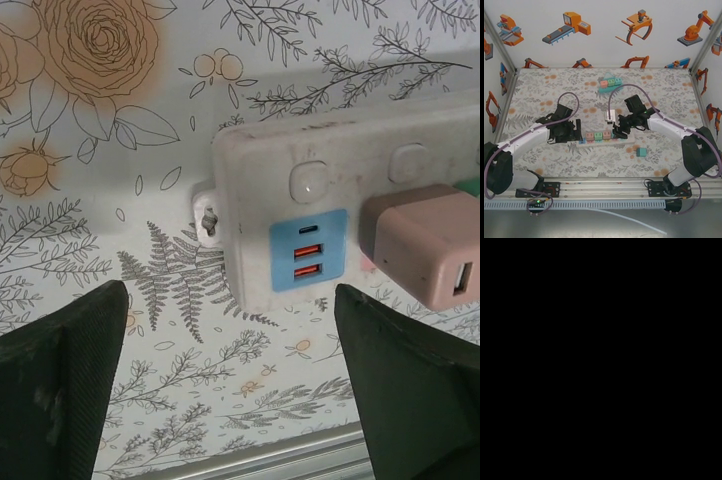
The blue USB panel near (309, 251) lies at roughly one hundred sixty-seven millimetres from the camera.
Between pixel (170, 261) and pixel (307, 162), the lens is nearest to pixel (307, 162).
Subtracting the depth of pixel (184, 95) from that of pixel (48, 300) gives twenty-five millimetres.
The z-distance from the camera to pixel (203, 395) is two hundred thirty-three millimetres.
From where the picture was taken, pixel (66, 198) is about one hundred fifty-six millimetres away.
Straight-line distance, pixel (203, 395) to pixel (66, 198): one hundred forty-three millimetres.
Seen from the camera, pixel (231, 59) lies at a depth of one hundred forty-nine millimetres.
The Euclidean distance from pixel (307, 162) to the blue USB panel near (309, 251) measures forty-one millimetres.
